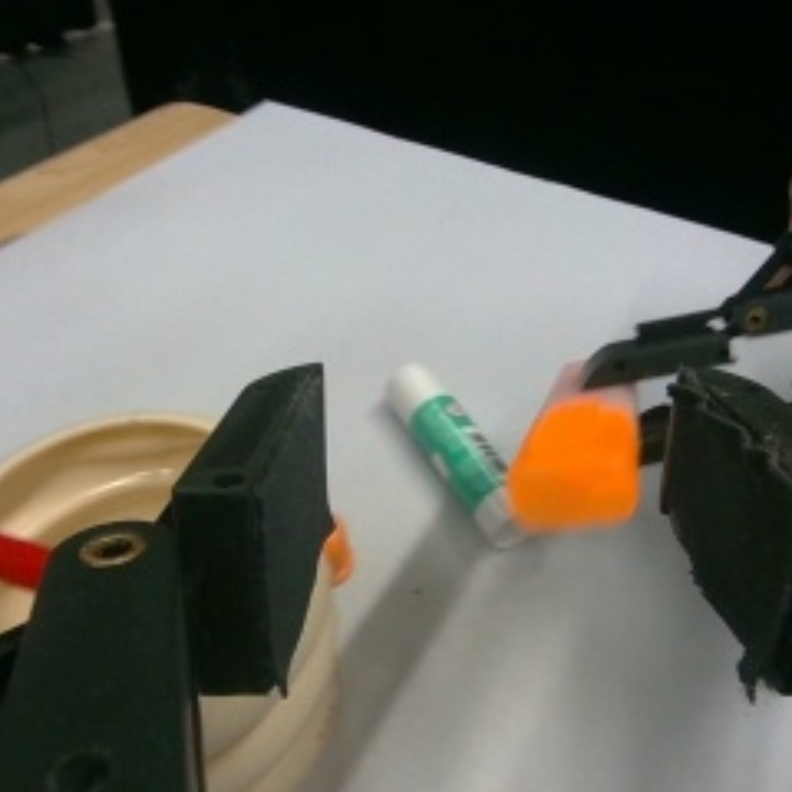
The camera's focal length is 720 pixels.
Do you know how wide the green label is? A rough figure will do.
1 inch.
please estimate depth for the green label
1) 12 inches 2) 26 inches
1
